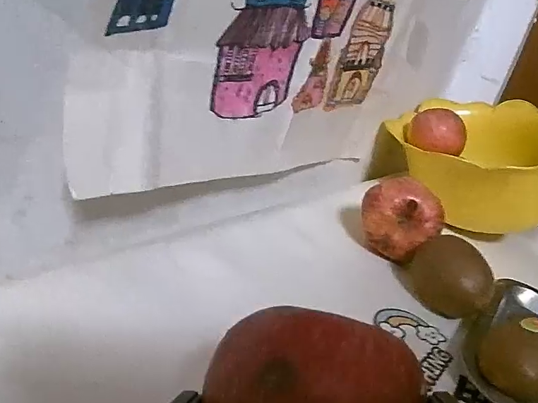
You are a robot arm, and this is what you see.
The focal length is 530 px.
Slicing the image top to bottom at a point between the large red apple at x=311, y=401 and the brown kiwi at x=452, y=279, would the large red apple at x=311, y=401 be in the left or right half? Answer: left
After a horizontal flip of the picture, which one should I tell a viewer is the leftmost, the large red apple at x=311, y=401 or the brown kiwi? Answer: the brown kiwi
